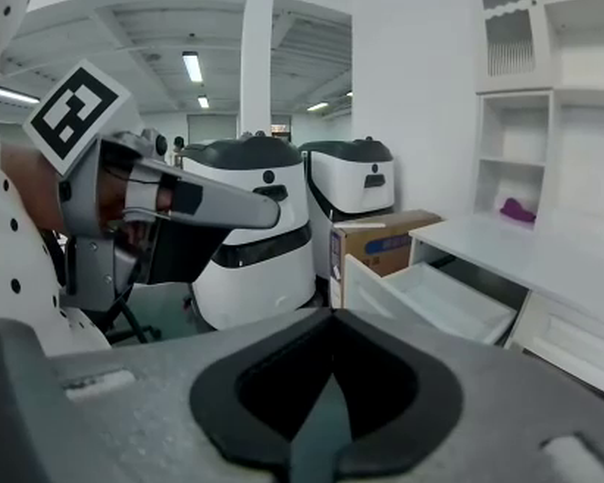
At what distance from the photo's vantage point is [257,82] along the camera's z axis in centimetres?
147.0

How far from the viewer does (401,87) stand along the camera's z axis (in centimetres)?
116.9

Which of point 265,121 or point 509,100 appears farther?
point 265,121

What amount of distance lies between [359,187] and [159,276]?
1119 mm

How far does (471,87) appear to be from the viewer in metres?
0.743

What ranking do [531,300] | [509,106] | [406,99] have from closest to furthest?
1. [531,300]
2. [509,106]
3. [406,99]

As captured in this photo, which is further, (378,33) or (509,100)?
(378,33)

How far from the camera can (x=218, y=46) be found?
2.288 m

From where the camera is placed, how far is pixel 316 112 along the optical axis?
14.735 feet

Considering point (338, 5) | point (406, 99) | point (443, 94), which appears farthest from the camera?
point (338, 5)

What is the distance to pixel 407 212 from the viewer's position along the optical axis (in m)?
1.154

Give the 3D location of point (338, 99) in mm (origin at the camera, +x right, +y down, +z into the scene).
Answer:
(743, -3091, 4147)

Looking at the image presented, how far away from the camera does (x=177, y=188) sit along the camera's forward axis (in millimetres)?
136

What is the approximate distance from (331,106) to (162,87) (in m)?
3.748

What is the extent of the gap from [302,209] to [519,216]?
95.7 centimetres

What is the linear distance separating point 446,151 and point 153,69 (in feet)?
15.570

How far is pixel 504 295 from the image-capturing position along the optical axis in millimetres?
769

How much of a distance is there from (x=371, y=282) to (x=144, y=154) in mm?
490

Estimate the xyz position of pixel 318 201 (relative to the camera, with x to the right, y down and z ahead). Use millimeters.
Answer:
(91, -228, 1269)

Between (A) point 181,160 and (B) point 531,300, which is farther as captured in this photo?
(A) point 181,160

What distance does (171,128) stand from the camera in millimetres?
4520

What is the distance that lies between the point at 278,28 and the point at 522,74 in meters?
2.757

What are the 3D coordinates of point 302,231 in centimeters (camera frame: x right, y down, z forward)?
(-0.1, -4.9, 108.2)
